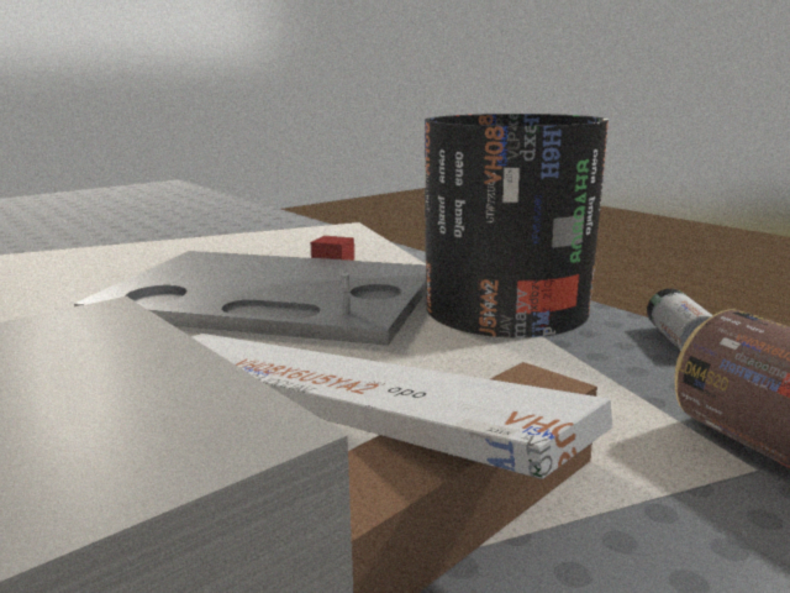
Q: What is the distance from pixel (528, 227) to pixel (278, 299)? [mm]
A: 175
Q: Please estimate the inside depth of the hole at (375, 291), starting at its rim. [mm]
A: 4
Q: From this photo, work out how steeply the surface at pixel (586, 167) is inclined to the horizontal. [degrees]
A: 90
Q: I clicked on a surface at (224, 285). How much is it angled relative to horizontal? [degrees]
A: 0
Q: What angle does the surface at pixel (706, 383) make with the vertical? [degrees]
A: 7
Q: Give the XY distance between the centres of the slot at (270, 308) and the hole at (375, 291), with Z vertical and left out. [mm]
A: 75
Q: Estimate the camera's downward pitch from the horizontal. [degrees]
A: 18
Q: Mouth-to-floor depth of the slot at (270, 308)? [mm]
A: 3
